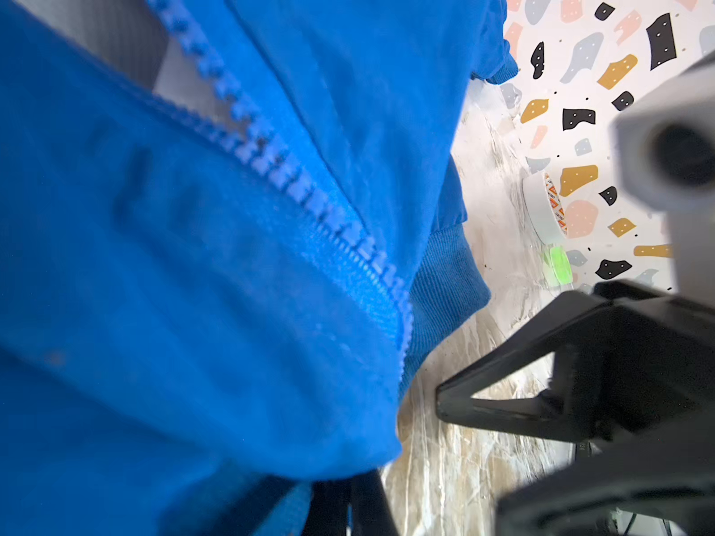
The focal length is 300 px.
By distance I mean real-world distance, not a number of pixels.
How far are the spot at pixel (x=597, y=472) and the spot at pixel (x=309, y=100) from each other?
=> 11.3 centimetres.
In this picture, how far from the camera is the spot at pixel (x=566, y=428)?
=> 13.9 centimetres.
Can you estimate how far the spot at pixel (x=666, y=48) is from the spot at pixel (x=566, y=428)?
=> 53.4 centimetres.
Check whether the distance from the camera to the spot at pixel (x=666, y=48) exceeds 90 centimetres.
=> No.
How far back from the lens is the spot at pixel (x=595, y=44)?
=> 45.2 centimetres.
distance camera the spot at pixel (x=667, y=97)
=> 8.8 centimetres.
